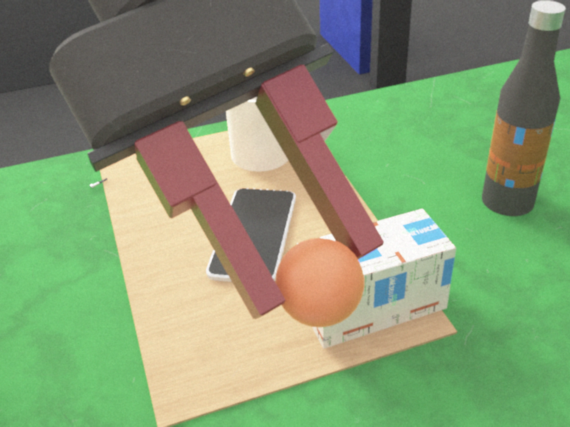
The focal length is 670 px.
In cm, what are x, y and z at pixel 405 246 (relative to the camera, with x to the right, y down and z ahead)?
(10.7, 3.0, 58.6)

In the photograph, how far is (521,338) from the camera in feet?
1.98

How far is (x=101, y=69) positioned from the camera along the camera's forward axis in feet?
0.98

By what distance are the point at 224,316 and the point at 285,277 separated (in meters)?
0.34

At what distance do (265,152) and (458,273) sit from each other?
276mm

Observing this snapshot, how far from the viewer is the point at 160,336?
0.62 metres

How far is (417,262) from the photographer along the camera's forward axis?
0.57 m

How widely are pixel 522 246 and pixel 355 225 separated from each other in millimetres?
441

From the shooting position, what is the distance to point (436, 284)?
0.60m

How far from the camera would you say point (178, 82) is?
0.30 meters

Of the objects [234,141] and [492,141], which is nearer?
[492,141]

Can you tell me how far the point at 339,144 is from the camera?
866 mm

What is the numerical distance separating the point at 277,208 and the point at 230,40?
17.46 inches

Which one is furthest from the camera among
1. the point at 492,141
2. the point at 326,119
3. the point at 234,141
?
the point at 234,141

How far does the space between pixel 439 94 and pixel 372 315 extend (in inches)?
18.52

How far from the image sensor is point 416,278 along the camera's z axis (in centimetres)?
58.8

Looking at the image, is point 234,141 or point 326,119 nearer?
point 326,119

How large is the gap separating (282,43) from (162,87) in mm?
61

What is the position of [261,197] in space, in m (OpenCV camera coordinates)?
(-0.027, -0.018, 0.767)

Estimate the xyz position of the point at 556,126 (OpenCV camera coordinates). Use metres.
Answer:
(0.364, -0.117, 0.878)

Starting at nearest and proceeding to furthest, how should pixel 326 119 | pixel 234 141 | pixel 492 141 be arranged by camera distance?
1. pixel 326 119
2. pixel 492 141
3. pixel 234 141

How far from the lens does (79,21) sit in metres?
2.53
